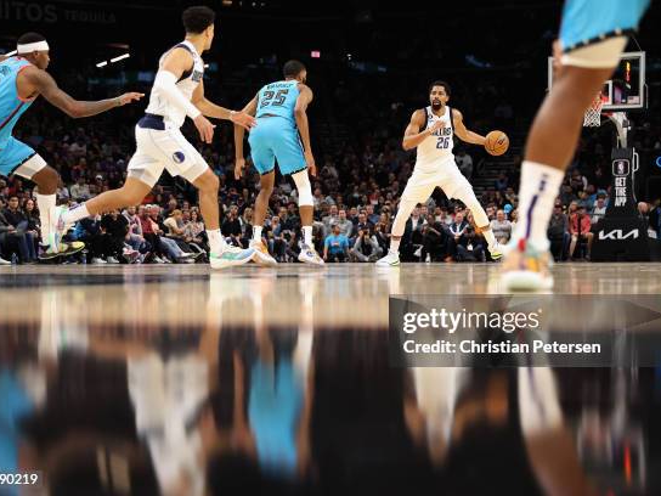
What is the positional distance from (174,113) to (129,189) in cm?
63

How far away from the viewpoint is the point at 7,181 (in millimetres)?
18016

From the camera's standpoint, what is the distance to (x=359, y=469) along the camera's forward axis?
1143mm

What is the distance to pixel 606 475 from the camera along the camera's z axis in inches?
44.5

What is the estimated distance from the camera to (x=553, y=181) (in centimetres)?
258

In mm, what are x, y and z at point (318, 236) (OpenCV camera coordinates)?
(-219, -219, 16858)

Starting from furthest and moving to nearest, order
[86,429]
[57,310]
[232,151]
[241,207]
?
[232,151] > [241,207] > [57,310] > [86,429]

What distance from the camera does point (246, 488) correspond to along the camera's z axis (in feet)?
3.51

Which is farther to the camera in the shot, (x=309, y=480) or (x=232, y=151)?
(x=232, y=151)

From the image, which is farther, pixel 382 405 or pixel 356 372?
pixel 356 372

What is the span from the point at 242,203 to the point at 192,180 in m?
12.4

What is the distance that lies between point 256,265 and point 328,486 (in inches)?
288

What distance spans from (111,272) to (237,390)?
556 centimetres

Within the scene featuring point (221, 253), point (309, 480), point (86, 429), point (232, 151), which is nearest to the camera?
point (309, 480)

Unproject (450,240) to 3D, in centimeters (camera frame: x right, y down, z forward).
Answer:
(209, -14, 1559)

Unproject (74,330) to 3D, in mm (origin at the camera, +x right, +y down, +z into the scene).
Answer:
(-754, 242, 2616)

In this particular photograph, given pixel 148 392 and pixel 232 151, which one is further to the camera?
pixel 232 151

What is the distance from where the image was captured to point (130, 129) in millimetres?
23762

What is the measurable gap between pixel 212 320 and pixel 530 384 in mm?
1465

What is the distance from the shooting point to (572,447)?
1253 millimetres

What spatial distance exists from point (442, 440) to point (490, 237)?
7.94 meters

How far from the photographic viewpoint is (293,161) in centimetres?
868

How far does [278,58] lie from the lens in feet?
93.0
